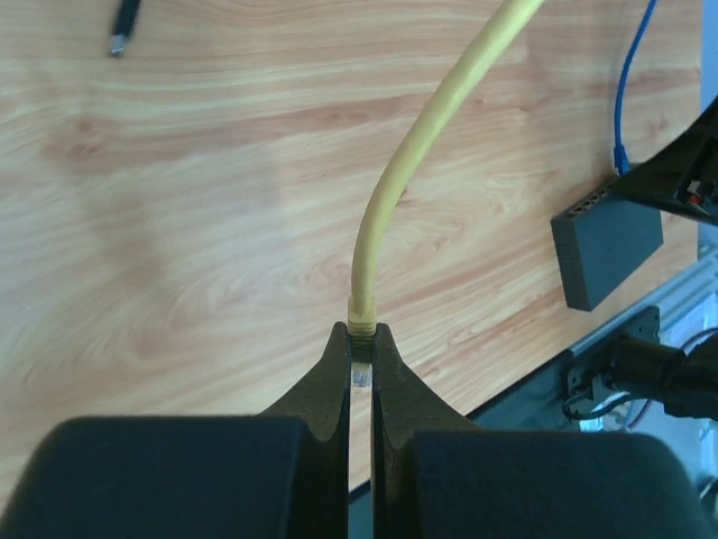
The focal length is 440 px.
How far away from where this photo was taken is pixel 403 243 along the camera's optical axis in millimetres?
327

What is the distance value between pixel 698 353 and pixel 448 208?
11.78 inches

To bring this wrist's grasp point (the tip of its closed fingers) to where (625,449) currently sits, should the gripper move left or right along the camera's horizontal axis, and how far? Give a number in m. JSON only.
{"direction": "right", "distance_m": 0.020}

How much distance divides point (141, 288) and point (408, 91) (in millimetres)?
219

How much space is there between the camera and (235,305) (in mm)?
263

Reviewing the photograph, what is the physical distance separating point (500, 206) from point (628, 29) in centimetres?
26.4

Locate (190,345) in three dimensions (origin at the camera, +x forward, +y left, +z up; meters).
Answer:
(0.252, 0.102, -0.042)

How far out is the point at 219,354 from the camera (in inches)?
10.29

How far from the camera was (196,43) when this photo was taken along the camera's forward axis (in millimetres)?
233

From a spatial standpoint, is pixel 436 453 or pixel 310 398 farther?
pixel 310 398

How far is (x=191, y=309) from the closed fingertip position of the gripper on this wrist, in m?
0.14

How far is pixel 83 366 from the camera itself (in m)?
0.22

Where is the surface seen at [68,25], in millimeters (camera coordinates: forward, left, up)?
(202, 139, 116)

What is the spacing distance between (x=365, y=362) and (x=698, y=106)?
67.3cm

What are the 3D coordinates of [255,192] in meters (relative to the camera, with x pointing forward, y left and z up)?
(0.261, 0.066, 0.048)

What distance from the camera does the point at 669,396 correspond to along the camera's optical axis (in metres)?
0.44

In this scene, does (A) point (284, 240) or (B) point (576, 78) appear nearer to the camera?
(A) point (284, 240)

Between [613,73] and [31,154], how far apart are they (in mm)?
504

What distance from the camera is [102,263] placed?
0.728 ft

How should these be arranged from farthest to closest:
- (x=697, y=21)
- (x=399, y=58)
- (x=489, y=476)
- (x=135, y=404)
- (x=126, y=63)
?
(x=697, y=21) → (x=399, y=58) → (x=135, y=404) → (x=126, y=63) → (x=489, y=476)

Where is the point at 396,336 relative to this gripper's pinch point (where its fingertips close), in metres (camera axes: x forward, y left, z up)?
(0.186, -0.024, -0.028)

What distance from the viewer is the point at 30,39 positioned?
0.642 ft

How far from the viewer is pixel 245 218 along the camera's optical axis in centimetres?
26.0

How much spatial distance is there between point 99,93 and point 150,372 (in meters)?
0.15

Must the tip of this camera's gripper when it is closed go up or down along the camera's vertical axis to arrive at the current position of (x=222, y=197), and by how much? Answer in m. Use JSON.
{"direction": "up", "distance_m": 0.064}

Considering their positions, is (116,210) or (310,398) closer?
(310,398)

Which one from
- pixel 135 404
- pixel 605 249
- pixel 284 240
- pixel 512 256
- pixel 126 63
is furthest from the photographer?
pixel 605 249
